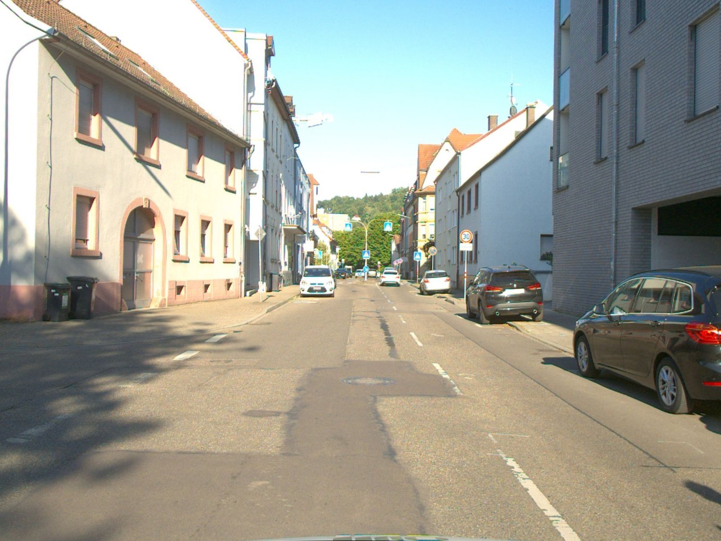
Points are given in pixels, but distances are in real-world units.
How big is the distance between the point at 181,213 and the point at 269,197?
54.2ft

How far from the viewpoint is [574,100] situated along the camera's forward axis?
2428cm

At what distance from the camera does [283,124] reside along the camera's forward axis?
5000 cm

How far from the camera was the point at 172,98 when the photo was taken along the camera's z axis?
79.8 ft

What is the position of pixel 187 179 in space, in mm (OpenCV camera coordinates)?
(-6395, -3211, 26758)

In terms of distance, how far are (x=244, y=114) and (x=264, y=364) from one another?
76.5ft

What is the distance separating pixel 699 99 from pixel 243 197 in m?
21.4

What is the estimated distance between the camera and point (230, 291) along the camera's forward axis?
1238 inches

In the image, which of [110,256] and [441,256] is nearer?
[110,256]

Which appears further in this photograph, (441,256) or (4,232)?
(441,256)

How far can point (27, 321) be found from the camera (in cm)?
1753

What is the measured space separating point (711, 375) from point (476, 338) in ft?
30.3

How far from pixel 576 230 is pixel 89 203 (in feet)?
49.5

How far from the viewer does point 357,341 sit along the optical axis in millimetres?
15481

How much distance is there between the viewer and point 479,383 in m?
10.0

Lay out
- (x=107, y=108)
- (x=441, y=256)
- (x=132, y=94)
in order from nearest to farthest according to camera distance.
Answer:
(x=107, y=108)
(x=132, y=94)
(x=441, y=256)

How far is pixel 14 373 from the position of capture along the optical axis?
10.3m

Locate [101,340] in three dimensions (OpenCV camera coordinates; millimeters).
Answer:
(-5443, 1402, 15230)

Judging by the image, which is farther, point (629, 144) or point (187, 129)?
point (187, 129)

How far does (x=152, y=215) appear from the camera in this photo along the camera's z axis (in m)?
24.4

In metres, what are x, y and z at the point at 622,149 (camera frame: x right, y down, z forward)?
(7.07, -3.09, 19.66)

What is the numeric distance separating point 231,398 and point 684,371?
519 centimetres

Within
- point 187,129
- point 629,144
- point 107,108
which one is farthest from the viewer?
point 187,129
